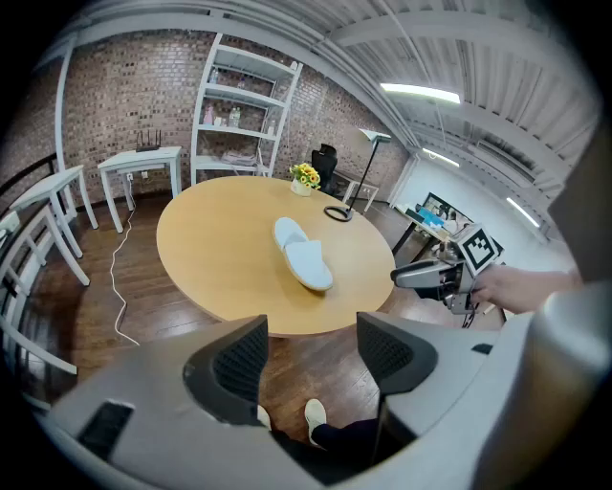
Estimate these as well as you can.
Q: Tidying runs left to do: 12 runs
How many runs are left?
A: 12 runs
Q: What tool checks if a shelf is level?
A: A spirit level
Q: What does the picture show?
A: A gripper's view of a room with white footwear, a pot of yellow flowers and a lamp on a round table, and a hand holding another gripper at the right.
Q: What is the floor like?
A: It is a dark brown, wood-look floor.
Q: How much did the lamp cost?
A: I can't tell the lamp's price from a photo.
Q: I'm wondering how far the slippers near x=301, y=254 is from pixel x=287, y=187. Reply in plain English.
A: About 0.70 meters.
